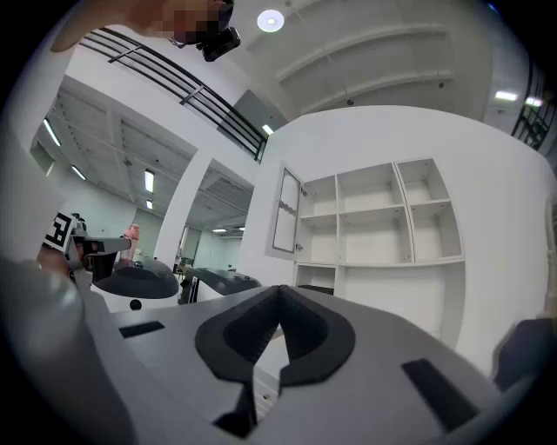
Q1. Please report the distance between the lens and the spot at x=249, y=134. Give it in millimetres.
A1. 2268 mm

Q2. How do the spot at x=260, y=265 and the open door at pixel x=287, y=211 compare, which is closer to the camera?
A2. The open door at pixel x=287, y=211

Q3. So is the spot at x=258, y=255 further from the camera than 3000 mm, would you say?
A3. No

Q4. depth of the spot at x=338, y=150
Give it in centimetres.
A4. 125.4 cm

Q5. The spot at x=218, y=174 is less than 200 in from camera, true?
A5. Yes

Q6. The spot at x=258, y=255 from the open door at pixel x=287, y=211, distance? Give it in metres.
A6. 0.813 m

